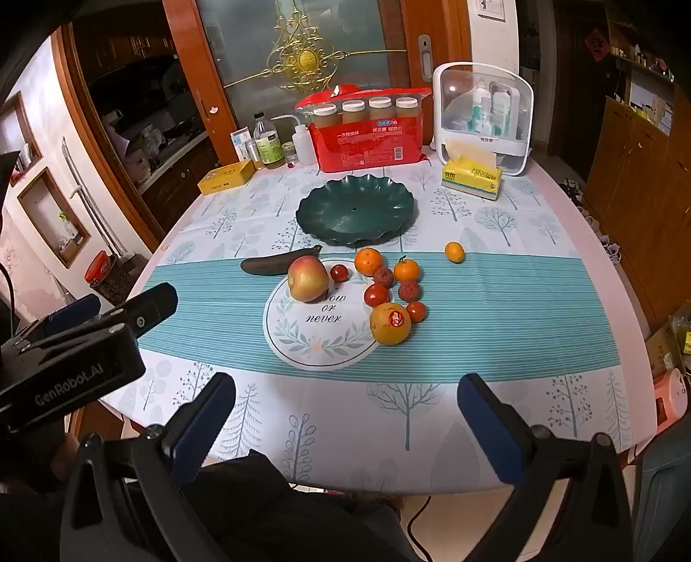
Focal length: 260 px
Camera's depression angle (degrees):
49
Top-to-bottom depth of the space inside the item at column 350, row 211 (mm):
17
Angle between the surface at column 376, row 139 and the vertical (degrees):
7
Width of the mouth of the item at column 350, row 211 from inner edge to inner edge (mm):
216
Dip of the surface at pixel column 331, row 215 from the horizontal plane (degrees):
1
